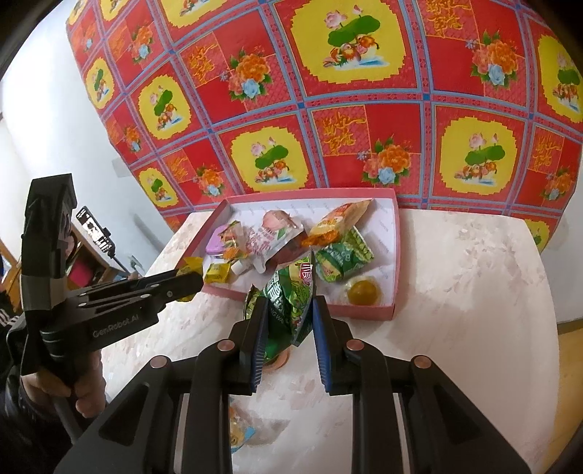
Q: How far is the point at 323,220 from the point at 262,201?
Options: 9.8 inches | 18.1 inches | 33.4 inches | 5.3 inches
A: 5.3 inches
Q: Which sits closer to the camera, the point at 262,201 or the point at 455,282, in this frame?
Options: the point at 262,201 | the point at 455,282
A: the point at 455,282
Q: The point at 123,232 closer than 43 inches to the lens?
Options: Yes | No
A: Yes
Q: Between the point at 182,157 and the point at 314,129, which is at greater depth?
Options: the point at 182,157 | the point at 314,129
A: the point at 182,157
Q: Distance from camera to the point at 437,232: does it exceed 4 inches?
Options: No | Yes
A: Yes
Q: Range to the point at 323,220?
Options: 10.3 inches | 5.7 inches
A: 10.3 inches
